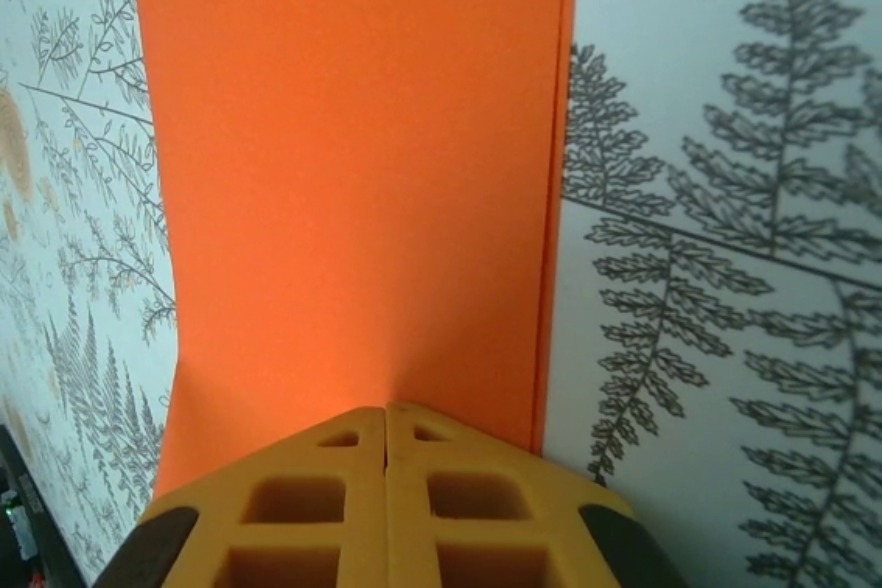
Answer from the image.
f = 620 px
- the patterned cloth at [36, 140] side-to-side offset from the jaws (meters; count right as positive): -0.125
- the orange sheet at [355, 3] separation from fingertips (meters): 0.063
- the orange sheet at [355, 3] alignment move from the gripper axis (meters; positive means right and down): -0.005, -0.061
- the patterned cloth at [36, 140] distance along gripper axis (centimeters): 13.6
